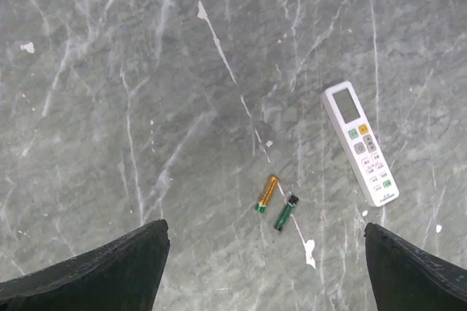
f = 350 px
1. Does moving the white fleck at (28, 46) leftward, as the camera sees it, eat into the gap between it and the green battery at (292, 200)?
no
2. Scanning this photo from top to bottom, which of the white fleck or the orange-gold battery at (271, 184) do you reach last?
the orange-gold battery
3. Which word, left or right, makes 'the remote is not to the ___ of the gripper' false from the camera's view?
right
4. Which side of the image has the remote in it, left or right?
right
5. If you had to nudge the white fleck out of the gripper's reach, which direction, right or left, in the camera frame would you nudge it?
left
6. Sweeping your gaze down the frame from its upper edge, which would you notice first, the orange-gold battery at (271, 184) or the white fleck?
the white fleck
